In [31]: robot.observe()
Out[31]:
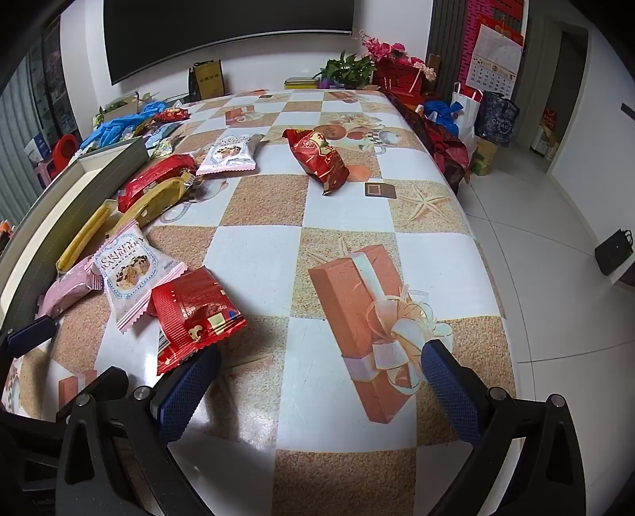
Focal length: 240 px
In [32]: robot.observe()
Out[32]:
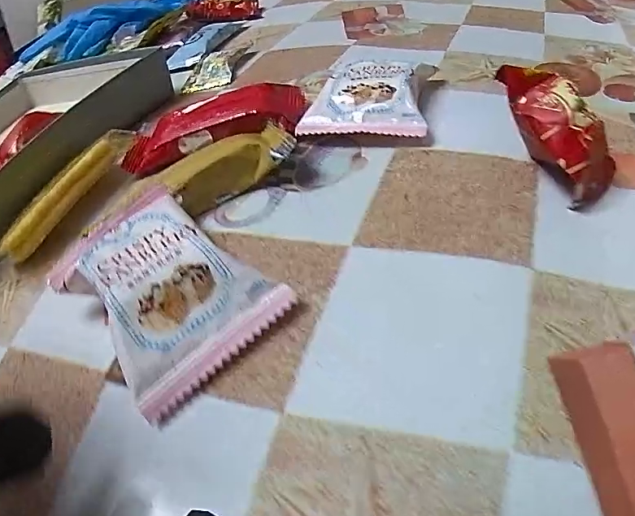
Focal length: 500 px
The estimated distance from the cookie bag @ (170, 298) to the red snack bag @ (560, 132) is 0.142m.
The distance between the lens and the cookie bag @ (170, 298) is 0.146m.
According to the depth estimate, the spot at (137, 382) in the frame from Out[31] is 0.095m from the camera.
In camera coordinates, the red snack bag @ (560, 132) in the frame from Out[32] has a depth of 0.164m.
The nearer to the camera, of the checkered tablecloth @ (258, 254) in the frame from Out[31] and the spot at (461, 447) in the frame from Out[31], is the spot at (461, 447) in the frame from Out[31].
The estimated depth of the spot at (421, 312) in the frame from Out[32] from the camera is 0.146m.
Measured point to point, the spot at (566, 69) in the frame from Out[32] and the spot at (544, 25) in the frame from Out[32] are 0.099m apart.
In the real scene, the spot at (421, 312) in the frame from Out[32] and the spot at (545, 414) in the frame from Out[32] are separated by 0.048m, point to point.
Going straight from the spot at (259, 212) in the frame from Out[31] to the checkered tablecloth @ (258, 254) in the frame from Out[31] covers 0.040m.
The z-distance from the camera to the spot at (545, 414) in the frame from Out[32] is 0.114m.
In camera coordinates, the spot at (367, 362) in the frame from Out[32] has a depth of 0.136m.
